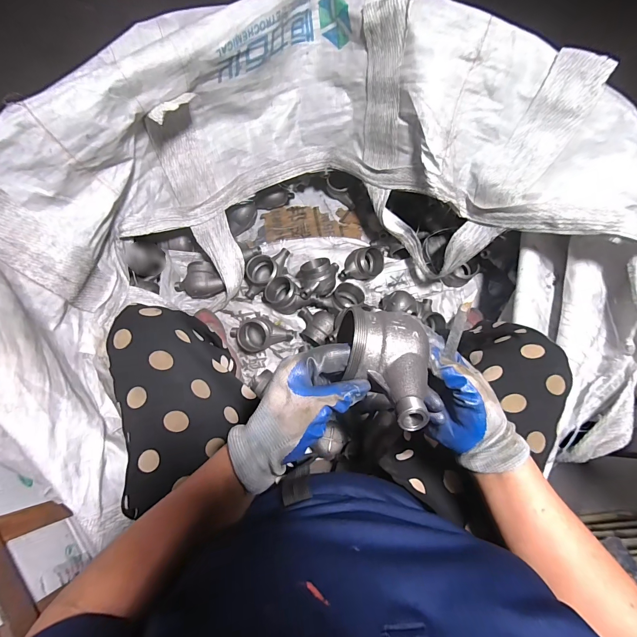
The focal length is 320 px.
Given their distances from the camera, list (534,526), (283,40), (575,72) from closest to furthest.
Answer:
(534,526) → (575,72) → (283,40)

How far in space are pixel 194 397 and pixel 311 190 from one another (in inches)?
31.56

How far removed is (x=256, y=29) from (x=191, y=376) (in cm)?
64.8

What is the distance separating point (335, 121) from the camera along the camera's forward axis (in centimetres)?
79.8

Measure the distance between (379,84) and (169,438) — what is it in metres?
0.772

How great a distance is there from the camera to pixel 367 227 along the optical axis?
37.93 inches

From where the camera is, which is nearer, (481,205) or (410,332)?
(410,332)

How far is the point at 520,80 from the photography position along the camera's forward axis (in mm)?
604

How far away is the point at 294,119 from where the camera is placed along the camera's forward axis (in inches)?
30.92

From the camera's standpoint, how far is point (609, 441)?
0.613 metres

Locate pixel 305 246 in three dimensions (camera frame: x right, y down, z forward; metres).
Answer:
(-0.038, -0.207, 0.926)

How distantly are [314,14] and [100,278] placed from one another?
2.393ft

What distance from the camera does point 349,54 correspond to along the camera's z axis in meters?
0.694

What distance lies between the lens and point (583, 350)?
2.029 feet

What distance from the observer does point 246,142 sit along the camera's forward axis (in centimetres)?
78.4

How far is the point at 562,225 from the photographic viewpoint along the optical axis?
23.41 inches

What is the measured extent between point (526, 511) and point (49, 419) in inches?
24.22

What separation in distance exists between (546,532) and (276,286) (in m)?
0.686

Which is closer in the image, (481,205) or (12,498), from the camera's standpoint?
(12,498)

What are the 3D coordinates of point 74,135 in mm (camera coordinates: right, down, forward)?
(-409, -306, 540)

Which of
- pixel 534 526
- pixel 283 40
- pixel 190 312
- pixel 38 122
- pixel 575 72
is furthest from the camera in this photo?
pixel 190 312

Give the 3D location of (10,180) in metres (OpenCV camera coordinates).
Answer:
(-0.518, -0.232, 0.544)

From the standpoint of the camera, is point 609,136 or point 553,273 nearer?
point 609,136
